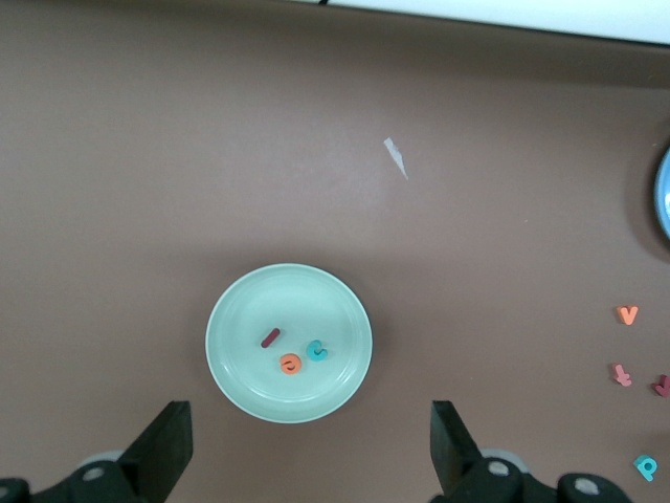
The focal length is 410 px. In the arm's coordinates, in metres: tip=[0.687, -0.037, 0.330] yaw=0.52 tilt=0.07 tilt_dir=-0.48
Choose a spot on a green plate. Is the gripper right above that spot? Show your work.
Green plate: pixel (245, 388)
Spot straight below the gripper: (319, 270)
Offset right in the picture: about -0.095 m
Offset up in the picture: about -0.146 m
Picture right, in the arm's axes = (cos(yaw), sin(yaw)) = (cos(0.52), sin(0.52)) = (0.868, 0.497)
Picture up, in the arm's axes = (-sin(yaw), cos(yaw)) = (-0.497, 0.868)
Move = offset right * picture right + offset up * picture up = -0.095 * (0.868, 0.497) + (-0.146) * (-0.497, 0.868) = (-0.010, -0.174) m
Target = tip + move = (0.687, -0.037) + (-0.010, -0.174) = (0.677, -0.211) m
Distance to move = sqrt((-0.010)^2 + (-0.174)^2) = 0.174 m
Lined up (within 0.02 m)? 0.174 >= 0.02, so no
